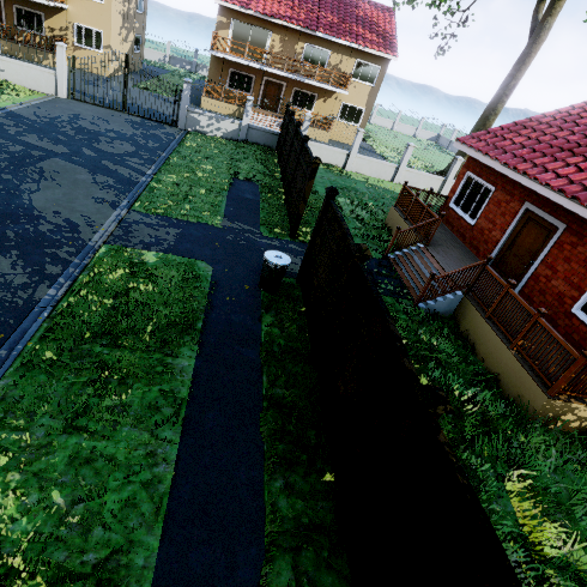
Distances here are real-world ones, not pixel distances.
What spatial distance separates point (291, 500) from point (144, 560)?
76.9 inches

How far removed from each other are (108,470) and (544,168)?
41.2 feet

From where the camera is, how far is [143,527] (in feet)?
14.6

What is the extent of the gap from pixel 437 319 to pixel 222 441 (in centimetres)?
728

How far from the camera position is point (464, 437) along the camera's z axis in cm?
716

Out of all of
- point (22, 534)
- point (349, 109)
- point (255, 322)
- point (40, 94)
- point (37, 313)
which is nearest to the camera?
point (22, 534)

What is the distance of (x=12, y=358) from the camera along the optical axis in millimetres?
5790

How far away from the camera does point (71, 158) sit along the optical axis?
42.5 ft

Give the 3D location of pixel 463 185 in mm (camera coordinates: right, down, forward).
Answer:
(6388, -4143, 15024)

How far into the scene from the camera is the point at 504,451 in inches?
275

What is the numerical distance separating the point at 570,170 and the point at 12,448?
528 inches

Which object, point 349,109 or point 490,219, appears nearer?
point 490,219

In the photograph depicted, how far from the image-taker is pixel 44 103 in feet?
57.5

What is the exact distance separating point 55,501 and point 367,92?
1278 inches

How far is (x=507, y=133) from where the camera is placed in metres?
14.0

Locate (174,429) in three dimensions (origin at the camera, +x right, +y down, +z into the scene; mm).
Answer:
(-1781, 2007, 5596)

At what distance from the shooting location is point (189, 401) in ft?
19.9

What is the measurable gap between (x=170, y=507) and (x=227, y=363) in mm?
2683

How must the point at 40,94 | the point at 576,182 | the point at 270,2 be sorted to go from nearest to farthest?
the point at 576,182, the point at 40,94, the point at 270,2

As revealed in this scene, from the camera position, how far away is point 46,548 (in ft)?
13.1

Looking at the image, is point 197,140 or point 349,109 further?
point 349,109

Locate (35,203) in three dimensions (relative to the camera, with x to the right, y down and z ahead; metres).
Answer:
(-6.99, -2.44, 9.81)

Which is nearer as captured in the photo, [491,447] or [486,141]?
[491,447]
